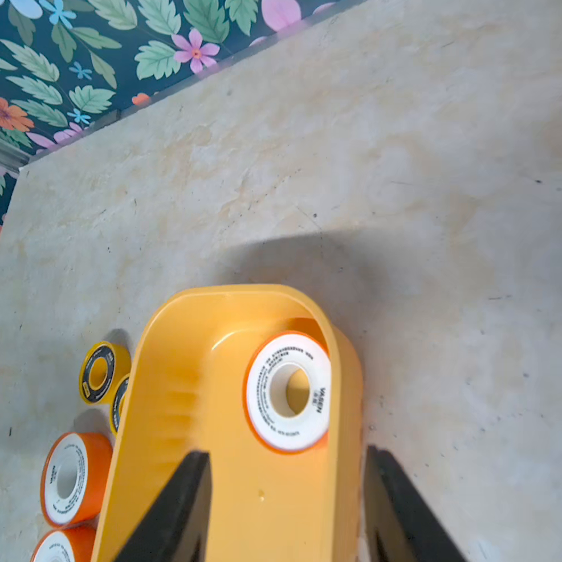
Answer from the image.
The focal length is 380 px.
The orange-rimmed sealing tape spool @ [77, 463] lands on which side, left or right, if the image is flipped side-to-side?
right
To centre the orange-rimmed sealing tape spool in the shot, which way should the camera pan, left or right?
left
